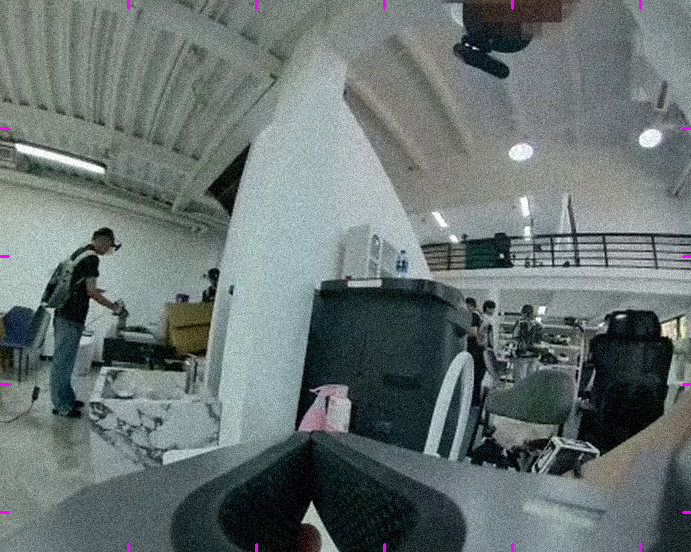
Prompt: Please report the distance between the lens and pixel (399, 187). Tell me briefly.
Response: Close to 7.75 m.

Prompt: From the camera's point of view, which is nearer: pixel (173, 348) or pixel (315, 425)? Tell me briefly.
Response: Pixel (315, 425), it seems.

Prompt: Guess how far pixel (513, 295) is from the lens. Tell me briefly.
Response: It's roughly 5.74 m from the lens.

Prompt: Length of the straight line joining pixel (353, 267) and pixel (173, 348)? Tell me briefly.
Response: About 1.71 m.

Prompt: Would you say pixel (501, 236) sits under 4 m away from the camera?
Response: Nope.

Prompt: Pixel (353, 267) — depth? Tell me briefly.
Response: 2.33 m from the camera.

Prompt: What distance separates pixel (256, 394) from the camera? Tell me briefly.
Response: Roughly 0.69 m from the viewpoint.

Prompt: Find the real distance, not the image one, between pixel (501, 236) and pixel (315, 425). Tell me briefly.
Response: Looks like 7.04 m.

